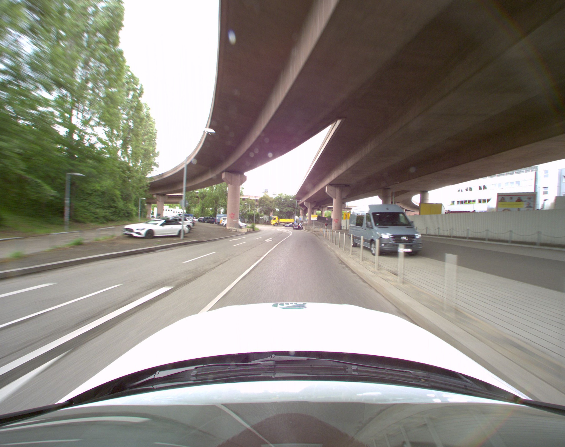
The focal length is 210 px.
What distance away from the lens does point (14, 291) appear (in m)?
4.49

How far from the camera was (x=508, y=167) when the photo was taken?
27717 mm

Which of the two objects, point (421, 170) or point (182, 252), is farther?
point (421, 170)

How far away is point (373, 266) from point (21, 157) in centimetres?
1612

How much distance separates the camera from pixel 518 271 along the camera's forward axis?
6.57m

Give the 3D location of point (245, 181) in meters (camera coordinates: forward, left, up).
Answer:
(36.00, 6.94, 6.79)

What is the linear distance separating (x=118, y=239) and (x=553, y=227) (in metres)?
30.2

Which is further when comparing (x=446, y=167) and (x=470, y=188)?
(x=470, y=188)

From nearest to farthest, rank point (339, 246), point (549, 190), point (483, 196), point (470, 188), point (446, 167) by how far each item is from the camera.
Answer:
point (339, 246) < point (446, 167) < point (549, 190) < point (483, 196) < point (470, 188)

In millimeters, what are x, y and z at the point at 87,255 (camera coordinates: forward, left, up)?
(8225, 7759, -1276)

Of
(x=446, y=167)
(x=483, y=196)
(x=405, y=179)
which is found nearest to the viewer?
(x=446, y=167)

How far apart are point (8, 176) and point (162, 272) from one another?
1345 cm

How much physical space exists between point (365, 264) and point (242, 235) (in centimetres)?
1999

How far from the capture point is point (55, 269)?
6.56m

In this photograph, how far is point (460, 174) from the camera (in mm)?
33022

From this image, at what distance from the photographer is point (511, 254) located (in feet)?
33.1

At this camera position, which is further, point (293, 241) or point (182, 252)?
point (293, 241)

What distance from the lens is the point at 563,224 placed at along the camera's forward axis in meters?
15.0

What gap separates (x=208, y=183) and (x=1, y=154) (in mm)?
38163

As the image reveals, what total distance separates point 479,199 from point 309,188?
53.1 metres

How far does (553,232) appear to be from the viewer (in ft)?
50.9

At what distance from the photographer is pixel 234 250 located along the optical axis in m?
11.7

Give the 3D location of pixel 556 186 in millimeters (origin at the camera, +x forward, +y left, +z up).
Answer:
(51052, -65213, 8589)
